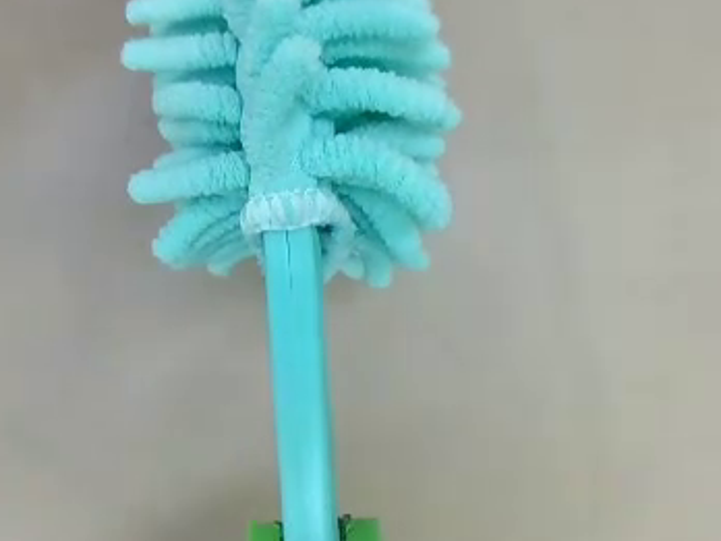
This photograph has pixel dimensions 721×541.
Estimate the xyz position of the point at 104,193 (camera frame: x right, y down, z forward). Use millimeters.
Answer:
(-107, -34, 305)

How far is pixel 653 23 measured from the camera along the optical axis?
33.3 centimetres

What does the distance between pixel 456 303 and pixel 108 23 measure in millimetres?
195

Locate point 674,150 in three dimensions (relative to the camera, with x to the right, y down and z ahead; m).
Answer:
(0.147, -0.058, 0.330)

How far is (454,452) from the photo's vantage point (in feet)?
1.025

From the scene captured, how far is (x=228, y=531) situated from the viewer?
0.301 meters

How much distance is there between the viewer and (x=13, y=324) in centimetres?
29.8

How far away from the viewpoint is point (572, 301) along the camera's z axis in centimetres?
32.1

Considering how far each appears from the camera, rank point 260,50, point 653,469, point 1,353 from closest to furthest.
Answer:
point 260,50 < point 1,353 < point 653,469

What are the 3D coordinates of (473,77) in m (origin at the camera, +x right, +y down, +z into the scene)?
(0.051, -0.085, 0.322)

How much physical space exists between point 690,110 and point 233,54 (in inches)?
10.95

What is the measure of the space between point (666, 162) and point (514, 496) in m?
0.166

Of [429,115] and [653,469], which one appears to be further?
[653,469]

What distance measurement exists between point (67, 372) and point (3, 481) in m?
0.059

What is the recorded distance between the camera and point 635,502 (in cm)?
31.9

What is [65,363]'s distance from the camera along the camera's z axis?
299 mm

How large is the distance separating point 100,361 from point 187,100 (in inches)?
8.12

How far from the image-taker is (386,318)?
0.313 meters

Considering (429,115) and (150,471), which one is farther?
(150,471)

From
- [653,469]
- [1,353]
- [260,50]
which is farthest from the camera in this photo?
[653,469]

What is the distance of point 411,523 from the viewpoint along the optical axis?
30.9 cm

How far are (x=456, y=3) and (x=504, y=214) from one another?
0.097 meters
